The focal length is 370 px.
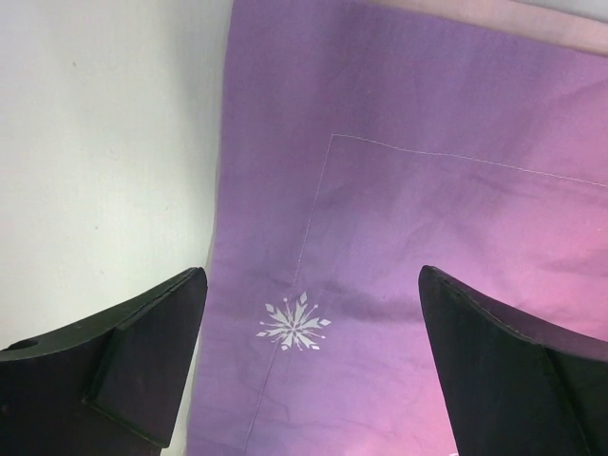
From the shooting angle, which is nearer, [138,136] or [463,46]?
[463,46]

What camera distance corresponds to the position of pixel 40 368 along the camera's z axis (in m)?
0.06

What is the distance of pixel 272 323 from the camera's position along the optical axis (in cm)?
21.4

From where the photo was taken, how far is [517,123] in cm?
15.0

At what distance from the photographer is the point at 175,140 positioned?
17.3 centimetres

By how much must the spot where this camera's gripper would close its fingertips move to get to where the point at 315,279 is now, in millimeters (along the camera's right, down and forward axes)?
(3, 8, 51)

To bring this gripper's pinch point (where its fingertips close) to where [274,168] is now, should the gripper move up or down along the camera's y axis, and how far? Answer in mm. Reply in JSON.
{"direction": "up", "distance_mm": 47}

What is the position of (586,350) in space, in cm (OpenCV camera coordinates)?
(5.0, 2.2, 6.6)

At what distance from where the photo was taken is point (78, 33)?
0.15 m

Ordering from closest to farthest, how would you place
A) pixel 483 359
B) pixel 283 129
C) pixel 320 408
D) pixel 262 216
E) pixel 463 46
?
1. pixel 483 359
2. pixel 463 46
3. pixel 283 129
4. pixel 262 216
5. pixel 320 408

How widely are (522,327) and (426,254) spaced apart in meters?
0.10

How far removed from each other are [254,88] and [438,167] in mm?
86

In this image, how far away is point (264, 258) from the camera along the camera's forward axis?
198mm

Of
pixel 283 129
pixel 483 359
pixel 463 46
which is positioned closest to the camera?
pixel 483 359

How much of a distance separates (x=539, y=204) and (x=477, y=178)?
0.104 feet

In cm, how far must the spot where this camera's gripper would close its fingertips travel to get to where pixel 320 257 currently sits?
4.5

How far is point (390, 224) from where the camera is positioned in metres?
0.18

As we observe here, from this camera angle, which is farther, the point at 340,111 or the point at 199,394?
the point at 199,394

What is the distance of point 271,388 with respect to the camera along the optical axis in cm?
25.3

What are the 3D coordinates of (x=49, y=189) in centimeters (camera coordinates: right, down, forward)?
(-13.8, -2.1, 19.6)

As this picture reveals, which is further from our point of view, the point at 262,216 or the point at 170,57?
the point at 262,216

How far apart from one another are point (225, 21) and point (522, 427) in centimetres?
15.9

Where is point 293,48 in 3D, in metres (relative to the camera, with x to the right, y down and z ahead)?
(-0.006, -0.070, 0.144)

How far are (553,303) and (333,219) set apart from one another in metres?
0.12

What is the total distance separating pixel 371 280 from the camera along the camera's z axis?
198 millimetres

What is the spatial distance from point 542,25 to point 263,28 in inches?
4.03

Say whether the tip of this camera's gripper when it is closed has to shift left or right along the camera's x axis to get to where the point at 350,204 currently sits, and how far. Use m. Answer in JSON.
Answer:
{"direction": "right", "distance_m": 0.019}
